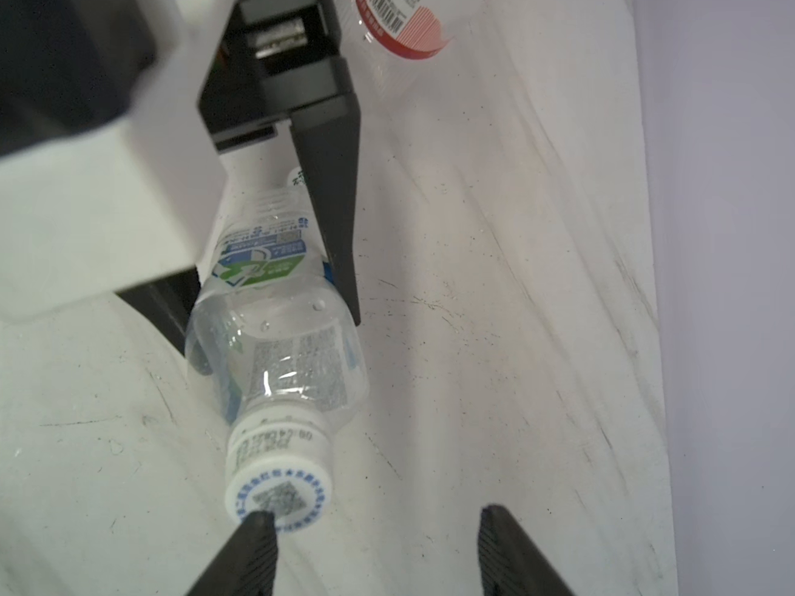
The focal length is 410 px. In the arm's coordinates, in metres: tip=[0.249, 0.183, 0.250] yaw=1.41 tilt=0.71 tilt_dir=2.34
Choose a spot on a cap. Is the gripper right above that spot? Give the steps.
Cap: at (280, 484)
Spot straight below the gripper: (341, 496)
Error right in the image ~ -0.017 m
Error up in the image ~ 0.005 m
Image right, in the arm's axes = (cos(yaw), sin(yaw)) = (cos(1.41), sin(1.41)) = (0.160, 0.987)
Image up, in the arm's axes = (-sin(yaw), cos(yaw)) = (-0.987, 0.160)
Move = error right * image right + error up * image up = -0.017 * (0.160, 0.987) + 0.005 * (-0.987, 0.160) = (-0.008, -0.016) m
Target = tip + move = (0.249, 0.183) + (-0.008, -0.016) = (0.241, 0.167) m
Length of the move = sqrt((-0.008)**2 + (-0.016)**2) = 0.018 m
Lined up (within 0.02 m)? 0.018 < 0.02, so yes
